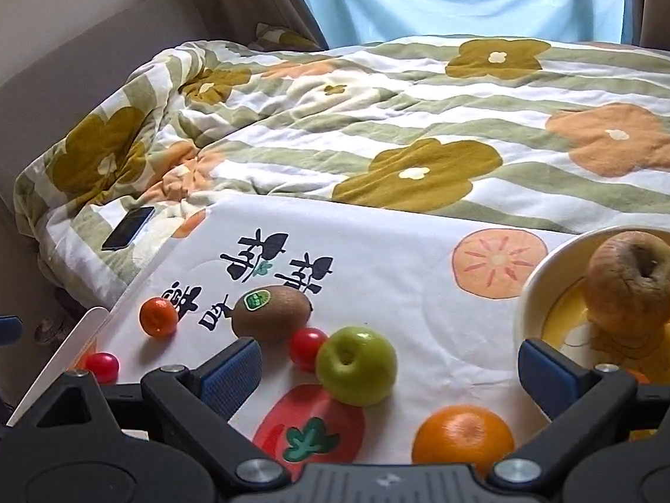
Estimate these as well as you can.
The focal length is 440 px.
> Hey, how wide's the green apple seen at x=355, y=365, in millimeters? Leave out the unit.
51
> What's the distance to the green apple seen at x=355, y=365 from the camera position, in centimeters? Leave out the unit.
26.0
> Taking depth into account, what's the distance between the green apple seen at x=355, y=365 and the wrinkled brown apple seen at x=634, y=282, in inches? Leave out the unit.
7.0
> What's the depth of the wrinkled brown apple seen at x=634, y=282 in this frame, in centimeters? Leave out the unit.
23.6
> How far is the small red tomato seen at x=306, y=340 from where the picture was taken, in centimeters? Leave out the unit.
30.4
